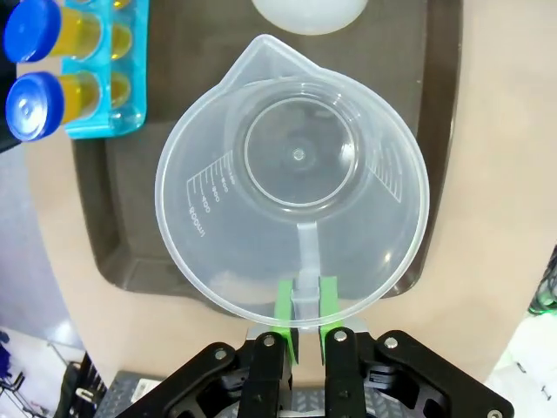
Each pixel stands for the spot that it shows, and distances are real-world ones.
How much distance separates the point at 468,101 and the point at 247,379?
261 millimetres

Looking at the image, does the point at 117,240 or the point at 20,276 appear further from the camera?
the point at 20,276

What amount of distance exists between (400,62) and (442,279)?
0.218 meters

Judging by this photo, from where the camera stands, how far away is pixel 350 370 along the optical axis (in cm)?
8.2

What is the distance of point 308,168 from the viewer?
0.218m

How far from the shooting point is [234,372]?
3.62 inches

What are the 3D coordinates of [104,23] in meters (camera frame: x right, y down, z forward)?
(-0.106, -0.114, 0.145)

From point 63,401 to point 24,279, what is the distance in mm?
776

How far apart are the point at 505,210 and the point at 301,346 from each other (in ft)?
0.856

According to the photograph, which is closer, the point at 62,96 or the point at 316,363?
the point at 62,96

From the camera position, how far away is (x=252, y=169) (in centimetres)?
21.6

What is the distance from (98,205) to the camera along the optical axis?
0.770 feet

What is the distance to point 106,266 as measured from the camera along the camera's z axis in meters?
0.253

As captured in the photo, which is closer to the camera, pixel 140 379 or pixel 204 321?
pixel 204 321

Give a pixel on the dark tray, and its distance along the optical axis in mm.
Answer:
(177, 51), 202 mm

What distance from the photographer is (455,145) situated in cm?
24.0

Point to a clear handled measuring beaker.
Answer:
(292, 179)

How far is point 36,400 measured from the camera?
6.600ft

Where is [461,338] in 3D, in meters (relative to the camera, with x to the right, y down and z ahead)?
(0.232, 0.160, 0.339)
